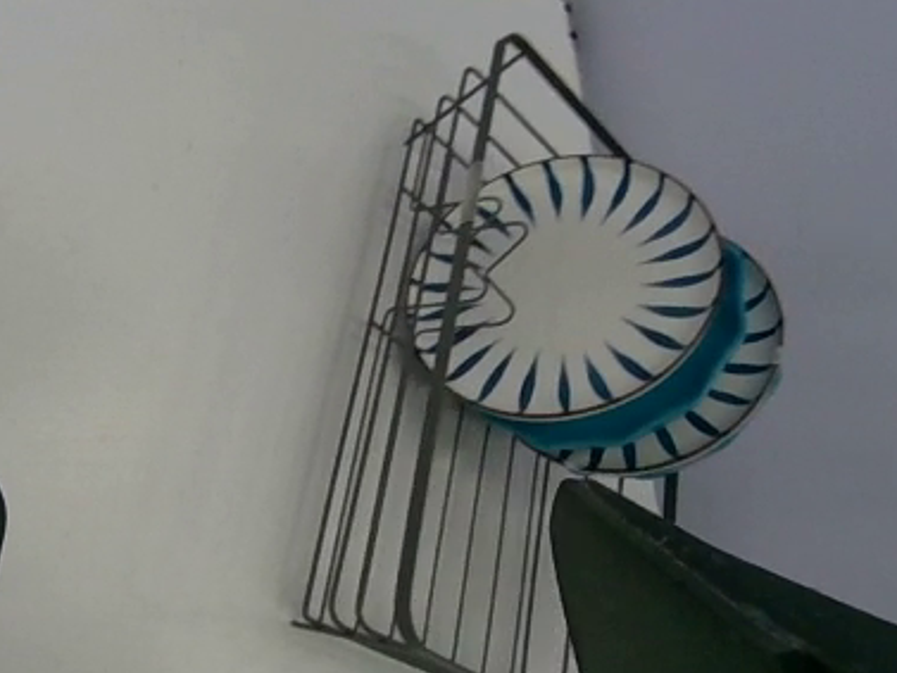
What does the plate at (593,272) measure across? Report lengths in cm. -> 16.4 cm.
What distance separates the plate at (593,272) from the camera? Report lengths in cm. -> 60.2 cm.
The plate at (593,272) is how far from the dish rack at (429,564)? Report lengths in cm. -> 21.9 cm.
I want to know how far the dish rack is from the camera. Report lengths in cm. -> 61.7 cm.
